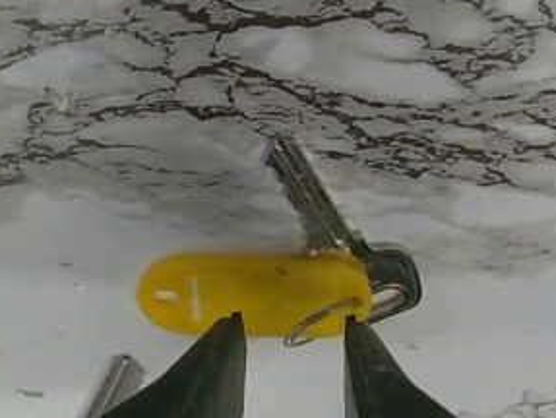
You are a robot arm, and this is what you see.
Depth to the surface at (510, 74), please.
about 13.0 cm
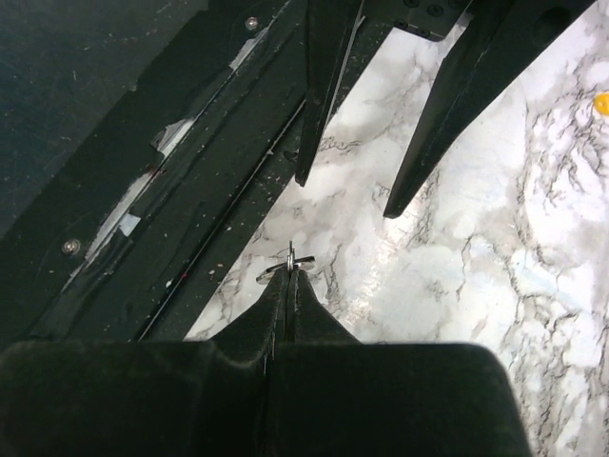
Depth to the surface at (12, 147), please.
about 28.5 cm
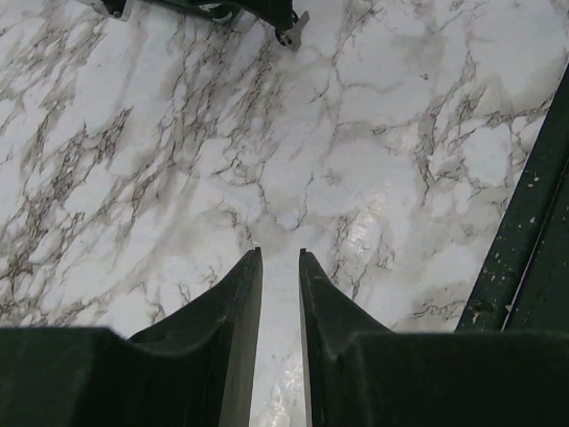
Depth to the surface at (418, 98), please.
about 36.7 cm
